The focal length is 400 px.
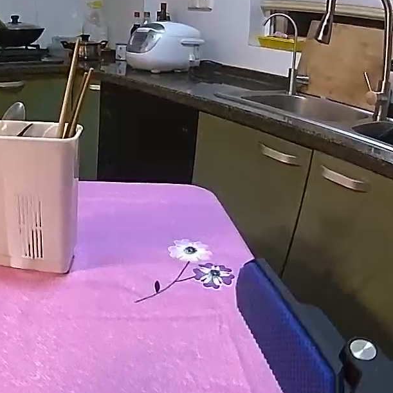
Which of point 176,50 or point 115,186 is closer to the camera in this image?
point 115,186

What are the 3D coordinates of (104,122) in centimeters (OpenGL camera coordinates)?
(-37.0, 30.4, -157.7)

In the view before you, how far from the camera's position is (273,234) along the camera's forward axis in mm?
1013

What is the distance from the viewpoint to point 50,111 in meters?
1.73

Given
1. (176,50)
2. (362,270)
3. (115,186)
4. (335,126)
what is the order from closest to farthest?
(115,186) → (362,270) → (335,126) → (176,50)

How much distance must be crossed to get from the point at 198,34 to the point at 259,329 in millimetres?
1674

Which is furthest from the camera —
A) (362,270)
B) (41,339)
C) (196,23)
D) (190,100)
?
(196,23)

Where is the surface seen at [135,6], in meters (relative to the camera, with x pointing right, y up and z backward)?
(-0.290, 1.041, -1.992)

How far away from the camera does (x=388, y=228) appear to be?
76.2 centimetres

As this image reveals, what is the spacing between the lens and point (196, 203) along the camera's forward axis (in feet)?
2.09

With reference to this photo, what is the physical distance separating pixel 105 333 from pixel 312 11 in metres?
1.48

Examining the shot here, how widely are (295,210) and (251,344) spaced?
62.6 cm

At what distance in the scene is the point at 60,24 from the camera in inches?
82.45

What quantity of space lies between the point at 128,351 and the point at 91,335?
0.04 m

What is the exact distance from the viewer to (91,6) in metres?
2.16

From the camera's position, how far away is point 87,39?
6.657 ft

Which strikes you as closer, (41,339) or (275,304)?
(275,304)

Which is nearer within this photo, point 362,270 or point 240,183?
point 362,270

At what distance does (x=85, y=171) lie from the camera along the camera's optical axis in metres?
1.79

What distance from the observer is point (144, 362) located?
1.060 ft

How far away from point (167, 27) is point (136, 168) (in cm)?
59.6

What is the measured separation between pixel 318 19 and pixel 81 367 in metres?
1.52

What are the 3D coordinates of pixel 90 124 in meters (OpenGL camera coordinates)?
(-0.462, 0.320, -1.679)
